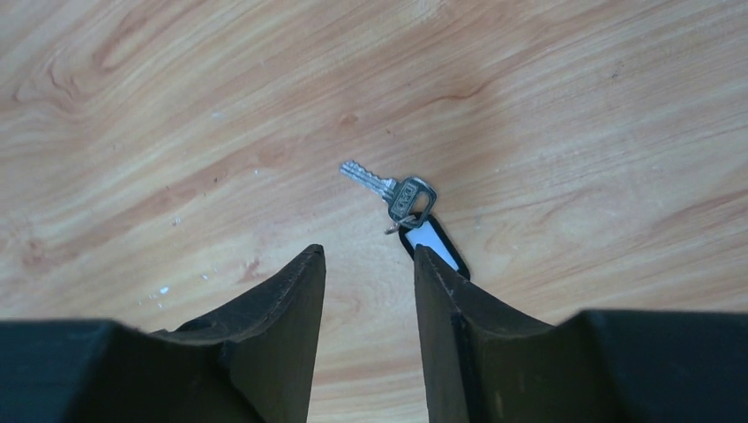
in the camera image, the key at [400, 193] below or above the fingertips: Above.
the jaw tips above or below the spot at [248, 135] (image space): Below.
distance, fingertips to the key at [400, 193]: 5.5 cm.
